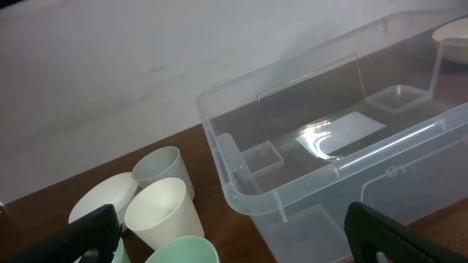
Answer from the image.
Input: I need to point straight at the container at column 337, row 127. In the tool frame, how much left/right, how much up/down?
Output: right 17.7 centimetres, down 10.1 centimetres
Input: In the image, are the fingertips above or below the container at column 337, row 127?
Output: below
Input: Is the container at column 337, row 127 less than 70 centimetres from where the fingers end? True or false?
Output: true
